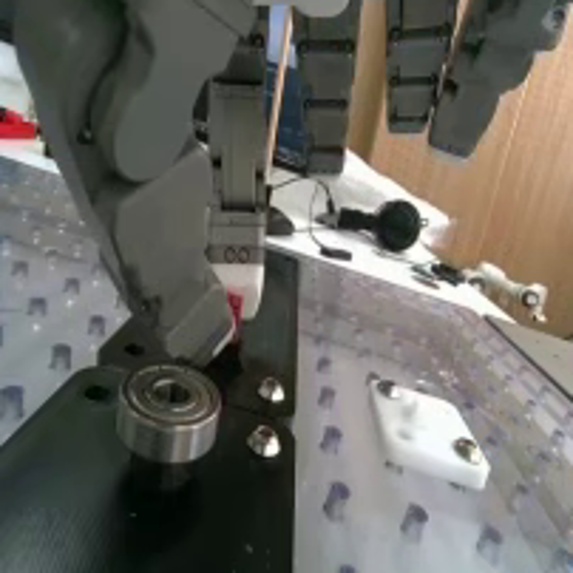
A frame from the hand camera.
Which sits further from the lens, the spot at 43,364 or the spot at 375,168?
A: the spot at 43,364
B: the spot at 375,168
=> B
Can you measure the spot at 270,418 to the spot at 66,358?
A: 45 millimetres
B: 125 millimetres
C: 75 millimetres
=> C
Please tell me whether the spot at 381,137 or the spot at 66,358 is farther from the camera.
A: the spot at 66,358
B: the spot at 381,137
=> B
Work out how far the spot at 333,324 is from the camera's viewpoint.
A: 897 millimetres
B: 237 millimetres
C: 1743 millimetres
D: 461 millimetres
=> B
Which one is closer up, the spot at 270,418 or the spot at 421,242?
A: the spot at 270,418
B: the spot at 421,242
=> A
